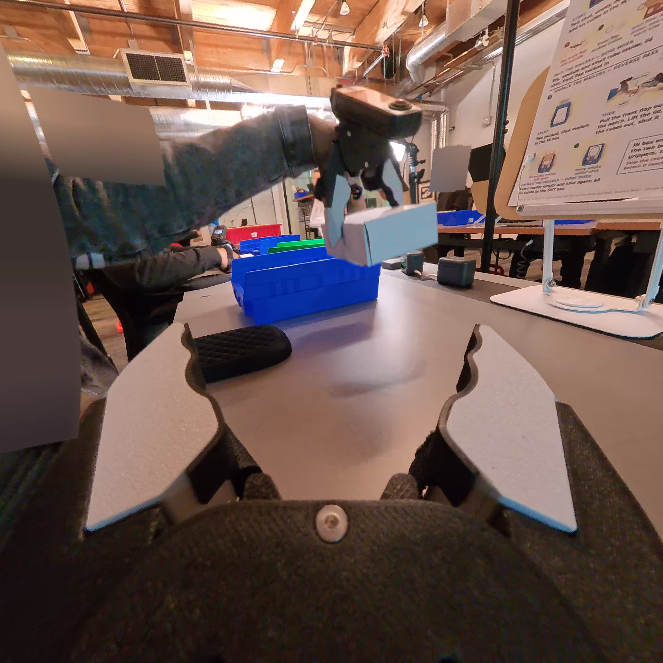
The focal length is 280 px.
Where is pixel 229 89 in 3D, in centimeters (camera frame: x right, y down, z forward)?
(-141.3, -334.4, 385.1)

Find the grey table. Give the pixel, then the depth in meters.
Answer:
(358, 358), 0.374 meters

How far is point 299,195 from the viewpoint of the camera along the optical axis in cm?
499.0

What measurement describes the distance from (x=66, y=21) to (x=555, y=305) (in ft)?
18.411

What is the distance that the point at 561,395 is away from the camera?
0.900 feet

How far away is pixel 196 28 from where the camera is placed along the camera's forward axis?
362.1 centimetres

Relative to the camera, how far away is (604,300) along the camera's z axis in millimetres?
467

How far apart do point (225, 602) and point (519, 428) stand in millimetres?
73

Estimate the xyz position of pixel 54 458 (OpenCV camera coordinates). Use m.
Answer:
(-0.225, 0.103, 0.226)

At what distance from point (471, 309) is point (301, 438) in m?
0.403

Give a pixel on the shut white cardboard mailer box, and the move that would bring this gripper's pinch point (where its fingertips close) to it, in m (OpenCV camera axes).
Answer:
[385,231], offset (0.068, -0.116, 0.201)

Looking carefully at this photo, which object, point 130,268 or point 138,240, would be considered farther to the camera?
point 130,268

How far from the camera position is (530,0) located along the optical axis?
3.441m

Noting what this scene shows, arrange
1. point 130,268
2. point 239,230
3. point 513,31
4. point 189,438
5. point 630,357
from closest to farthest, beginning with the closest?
point 189,438, point 630,357, point 130,268, point 513,31, point 239,230

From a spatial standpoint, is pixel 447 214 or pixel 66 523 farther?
pixel 447 214

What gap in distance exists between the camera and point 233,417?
286 millimetres

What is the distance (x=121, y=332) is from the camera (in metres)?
2.715

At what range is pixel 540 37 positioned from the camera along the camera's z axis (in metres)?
3.672

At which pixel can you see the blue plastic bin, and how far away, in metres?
(305, 287), 0.524 metres

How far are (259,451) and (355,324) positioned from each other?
0.291 m
